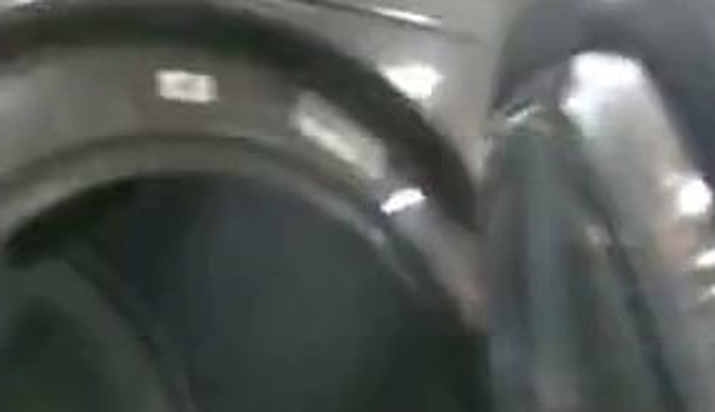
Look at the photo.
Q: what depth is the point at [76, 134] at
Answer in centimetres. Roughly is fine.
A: That's 45 centimetres.
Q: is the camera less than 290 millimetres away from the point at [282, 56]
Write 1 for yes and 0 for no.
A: 0
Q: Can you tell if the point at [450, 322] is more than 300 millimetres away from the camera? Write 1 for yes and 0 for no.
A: 1
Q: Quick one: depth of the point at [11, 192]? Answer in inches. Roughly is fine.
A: Roughly 17 inches from the viewpoint.
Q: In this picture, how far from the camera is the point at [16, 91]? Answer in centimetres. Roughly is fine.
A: Looks like 42 centimetres.
